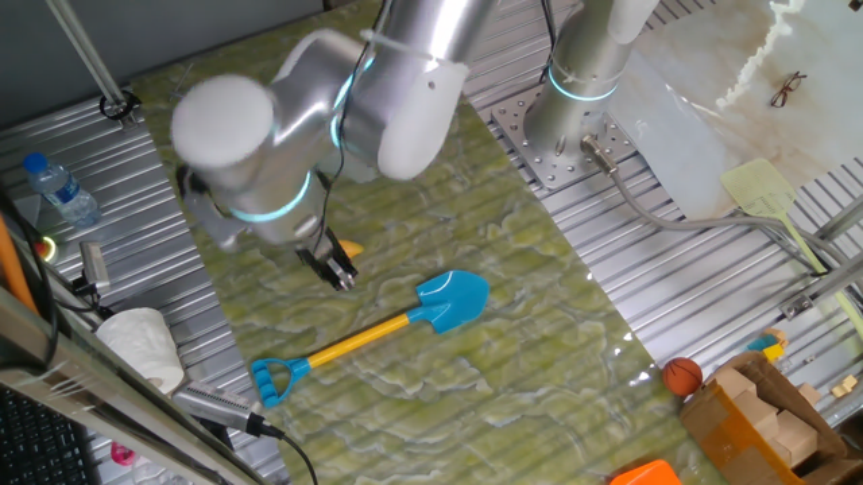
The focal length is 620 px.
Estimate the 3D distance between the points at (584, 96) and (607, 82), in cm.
4.4
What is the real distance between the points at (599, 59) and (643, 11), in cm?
10.2
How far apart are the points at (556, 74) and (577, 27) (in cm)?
10.9
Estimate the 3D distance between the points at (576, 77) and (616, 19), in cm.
14.5
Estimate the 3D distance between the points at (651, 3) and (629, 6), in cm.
6.3
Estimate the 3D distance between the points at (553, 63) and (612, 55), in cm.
11.5
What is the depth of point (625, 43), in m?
0.978
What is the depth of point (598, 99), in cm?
108.4
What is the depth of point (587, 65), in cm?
101.4
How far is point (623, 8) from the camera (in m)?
0.886
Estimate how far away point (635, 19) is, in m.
0.925
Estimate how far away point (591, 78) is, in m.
1.036
